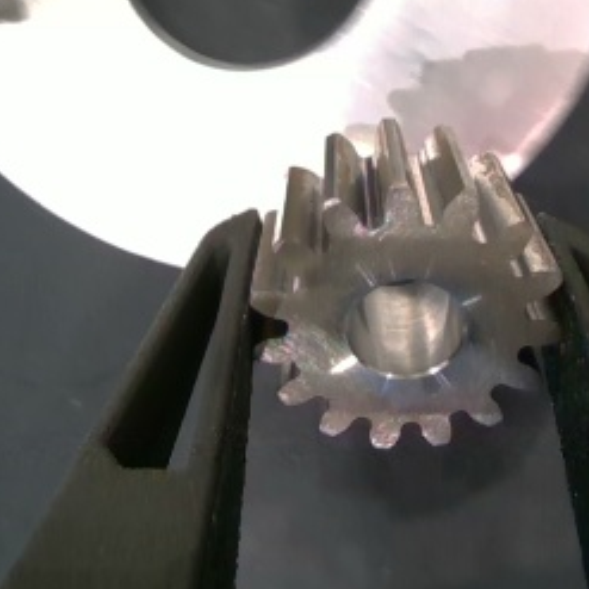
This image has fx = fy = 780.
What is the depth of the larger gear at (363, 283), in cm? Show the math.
Real span ≈ 4.0 cm
Edge pixels: (253, 283), (559, 283)
Span in pixels = 559 − 253 = 306 px
Distance = focal length × real span / span in pixels = 780 × 4.0 / 306 = 10.2 cm
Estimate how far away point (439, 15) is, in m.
0.145
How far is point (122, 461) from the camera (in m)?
0.079
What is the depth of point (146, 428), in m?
0.084
